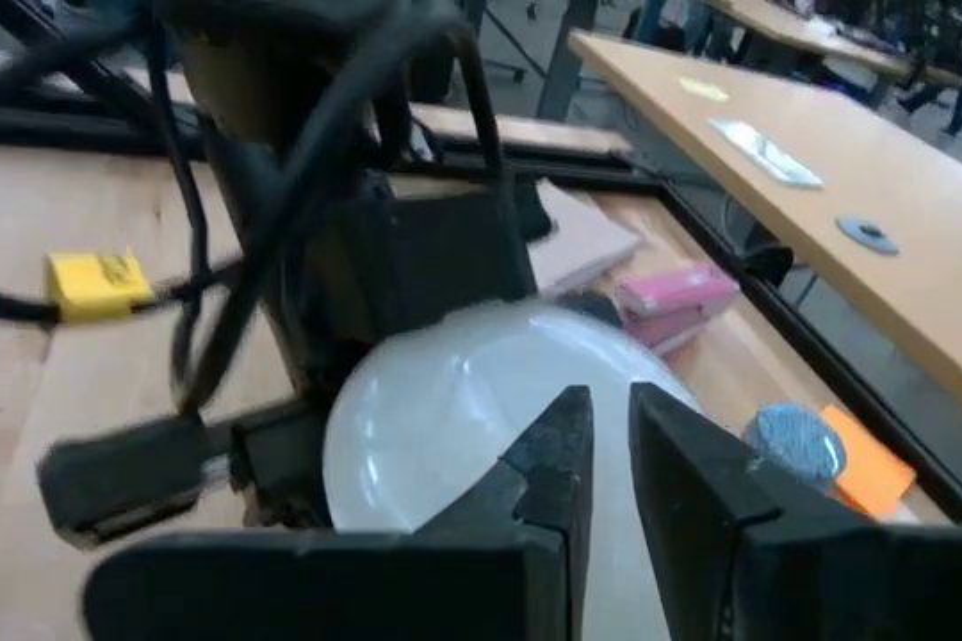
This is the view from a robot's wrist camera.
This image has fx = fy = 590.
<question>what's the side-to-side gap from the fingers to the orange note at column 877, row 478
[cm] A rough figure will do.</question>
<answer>My estimate is 21 centimetres right.</answer>
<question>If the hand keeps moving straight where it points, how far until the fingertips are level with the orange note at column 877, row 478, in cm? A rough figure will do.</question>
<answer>24 centimetres from the fingertips.</answer>
